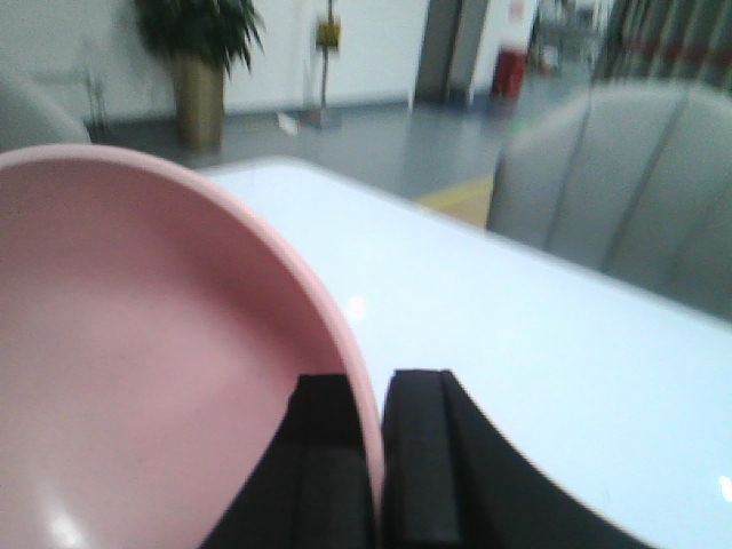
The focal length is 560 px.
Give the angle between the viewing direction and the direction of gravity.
61 deg.

